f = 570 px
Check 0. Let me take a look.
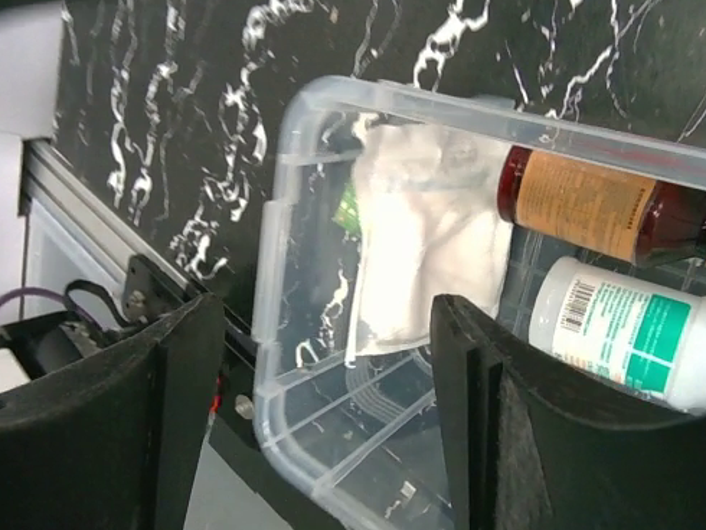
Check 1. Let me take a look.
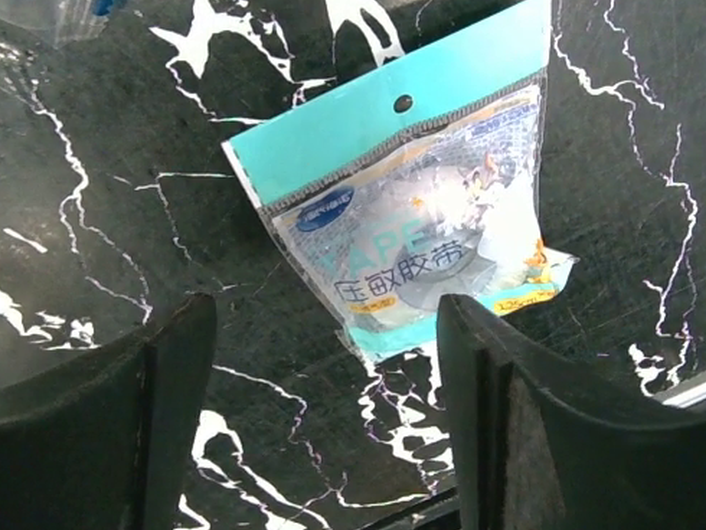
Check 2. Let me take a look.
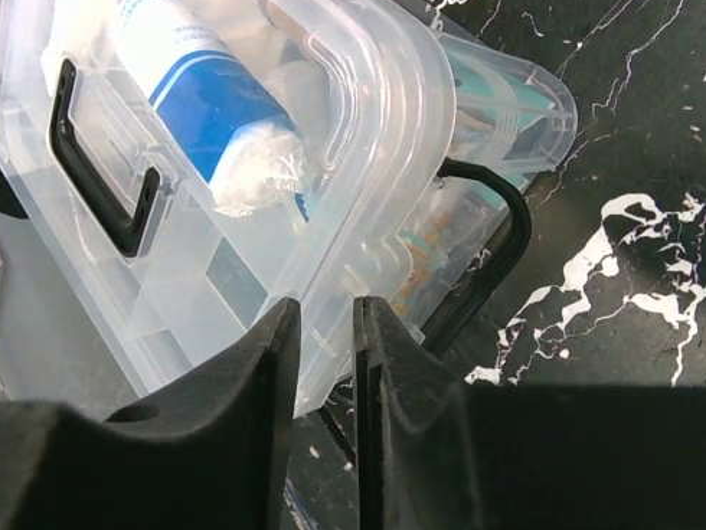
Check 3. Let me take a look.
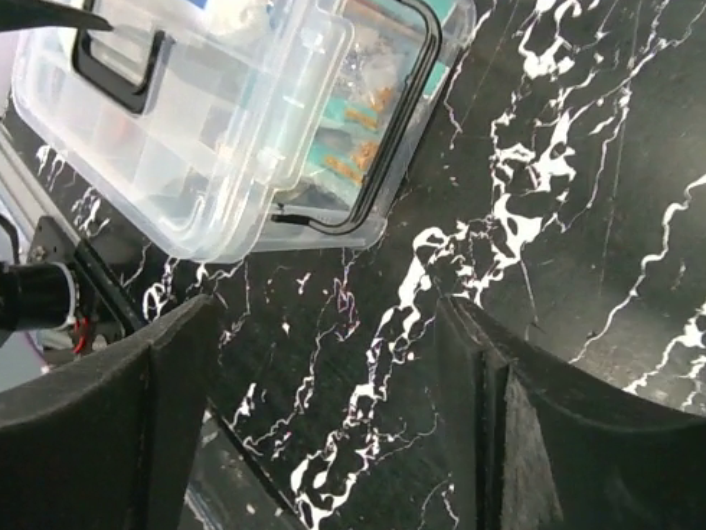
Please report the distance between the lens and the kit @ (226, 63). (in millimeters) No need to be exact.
225 millimetres
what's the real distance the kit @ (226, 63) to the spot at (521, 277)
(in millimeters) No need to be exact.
173 millimetres
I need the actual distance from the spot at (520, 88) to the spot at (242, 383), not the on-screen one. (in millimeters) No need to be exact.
274 millimetres
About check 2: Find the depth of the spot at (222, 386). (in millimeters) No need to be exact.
83 millimetres
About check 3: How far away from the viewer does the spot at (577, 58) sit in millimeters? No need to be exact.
266 millimetres
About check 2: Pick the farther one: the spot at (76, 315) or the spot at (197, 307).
the spot at (76, 315)
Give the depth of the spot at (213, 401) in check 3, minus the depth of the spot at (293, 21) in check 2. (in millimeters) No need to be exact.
-26 millimetres
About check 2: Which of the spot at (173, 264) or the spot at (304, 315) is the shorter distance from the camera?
the spot at (304, 315)
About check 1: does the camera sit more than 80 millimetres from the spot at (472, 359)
yes
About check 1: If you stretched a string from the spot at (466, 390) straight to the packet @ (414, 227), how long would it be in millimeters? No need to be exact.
46 millimetres
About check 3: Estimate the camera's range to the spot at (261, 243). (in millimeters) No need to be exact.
266 millimetres
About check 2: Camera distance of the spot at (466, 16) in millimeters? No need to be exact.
248 millimetres
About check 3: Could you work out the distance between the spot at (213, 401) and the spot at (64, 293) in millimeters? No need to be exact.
473 millimetres
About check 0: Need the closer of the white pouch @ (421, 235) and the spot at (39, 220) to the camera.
the white pouch @ (421, 235)
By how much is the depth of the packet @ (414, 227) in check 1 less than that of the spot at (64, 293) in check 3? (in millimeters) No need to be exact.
376 millimetres
